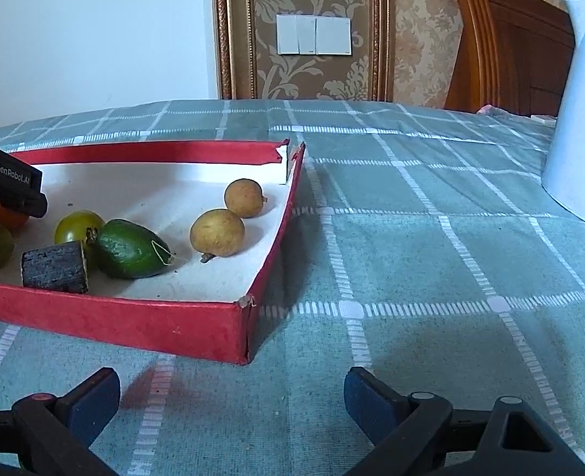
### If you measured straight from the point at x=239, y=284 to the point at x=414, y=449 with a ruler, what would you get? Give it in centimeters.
15.1

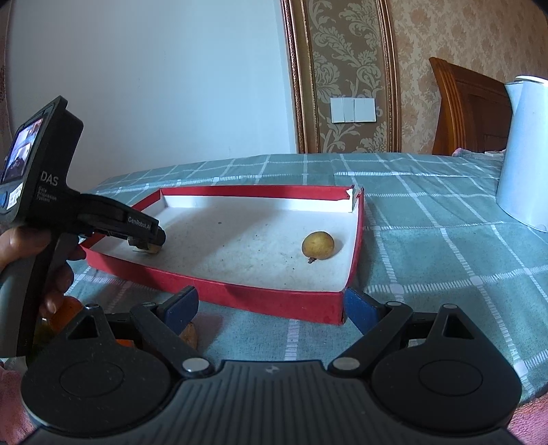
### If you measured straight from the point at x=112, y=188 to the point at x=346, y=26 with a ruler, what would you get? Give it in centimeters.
88.9

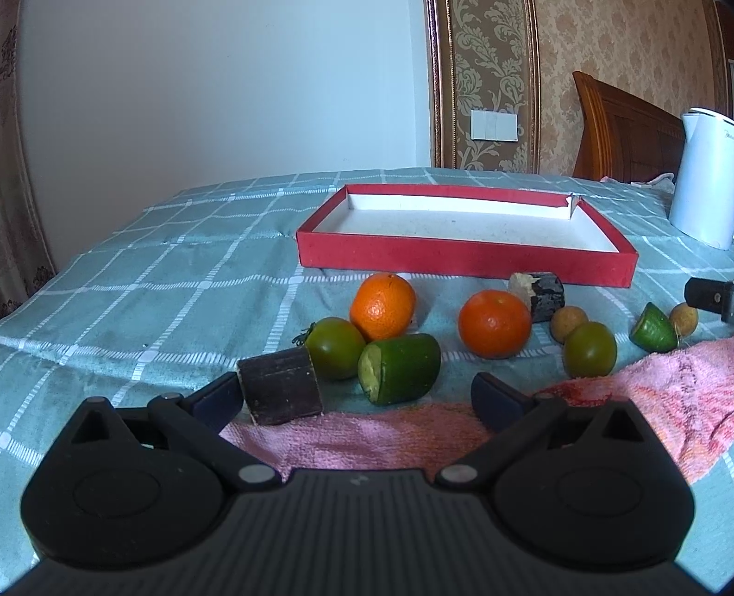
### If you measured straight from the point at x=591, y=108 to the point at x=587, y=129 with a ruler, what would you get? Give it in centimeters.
8.2

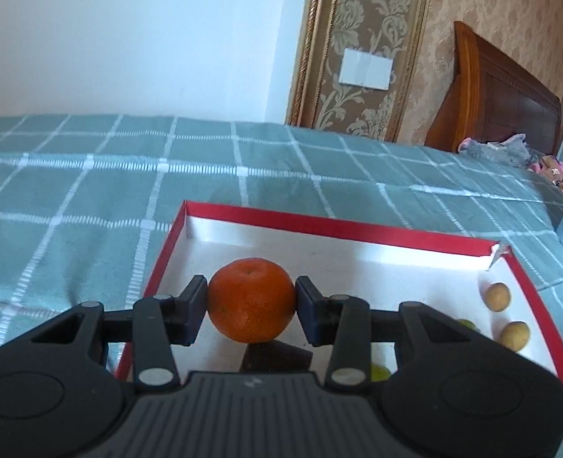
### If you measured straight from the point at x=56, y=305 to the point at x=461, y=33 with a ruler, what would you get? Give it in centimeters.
122.0

